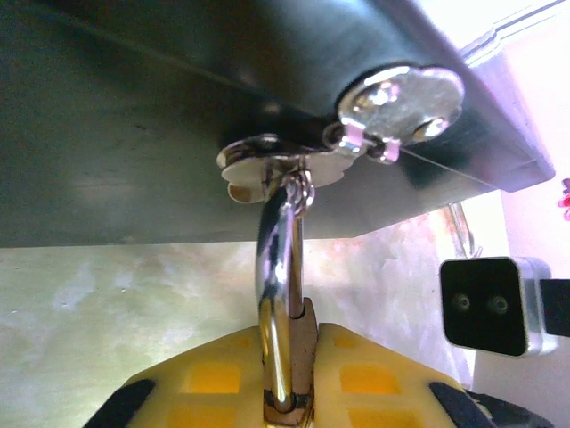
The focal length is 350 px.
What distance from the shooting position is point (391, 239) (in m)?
0.26

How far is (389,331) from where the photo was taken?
0.24 meters

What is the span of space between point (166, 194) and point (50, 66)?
42 mm

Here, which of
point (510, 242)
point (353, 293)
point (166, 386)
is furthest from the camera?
point (510, 242)

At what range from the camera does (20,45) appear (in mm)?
34

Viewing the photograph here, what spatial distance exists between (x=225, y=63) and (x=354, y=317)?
0.19 meters

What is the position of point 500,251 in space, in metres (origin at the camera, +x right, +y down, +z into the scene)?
(0.329, 0.057, 0.529)

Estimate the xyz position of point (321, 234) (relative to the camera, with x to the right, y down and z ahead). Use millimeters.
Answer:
(17, 9, 164)

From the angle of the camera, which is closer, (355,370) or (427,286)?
(355,370)

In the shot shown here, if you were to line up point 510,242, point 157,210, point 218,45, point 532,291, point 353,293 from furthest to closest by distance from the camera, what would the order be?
point 510,242
point 353,293
point 532,291
point 157,210
point 218,45

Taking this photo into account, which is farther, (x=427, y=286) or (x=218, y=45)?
(x=427, y=286)

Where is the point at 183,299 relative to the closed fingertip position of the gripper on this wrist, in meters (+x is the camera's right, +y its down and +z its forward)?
(-0.039, 0.002, 0.034)

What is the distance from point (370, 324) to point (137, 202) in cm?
18.0

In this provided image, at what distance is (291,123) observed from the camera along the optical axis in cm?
5.6

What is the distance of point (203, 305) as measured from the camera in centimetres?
13.5

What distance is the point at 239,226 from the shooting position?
120 millimetres

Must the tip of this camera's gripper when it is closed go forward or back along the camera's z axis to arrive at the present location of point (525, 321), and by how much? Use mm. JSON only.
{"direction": "forward", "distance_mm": 47}

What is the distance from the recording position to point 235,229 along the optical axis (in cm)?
12.6

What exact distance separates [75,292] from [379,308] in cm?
18.4

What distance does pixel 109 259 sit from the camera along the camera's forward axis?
112 mm

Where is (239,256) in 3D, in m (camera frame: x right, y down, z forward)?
(-0.020, 0.018, 0.152)

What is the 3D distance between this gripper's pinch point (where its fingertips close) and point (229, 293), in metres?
0.06

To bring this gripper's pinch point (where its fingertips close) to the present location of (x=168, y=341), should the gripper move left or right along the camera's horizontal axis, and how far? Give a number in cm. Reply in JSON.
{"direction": "left", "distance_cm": 4.2}

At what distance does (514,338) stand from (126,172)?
16.0 centimetres

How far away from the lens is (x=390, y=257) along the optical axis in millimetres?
255

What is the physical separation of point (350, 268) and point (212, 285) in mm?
102
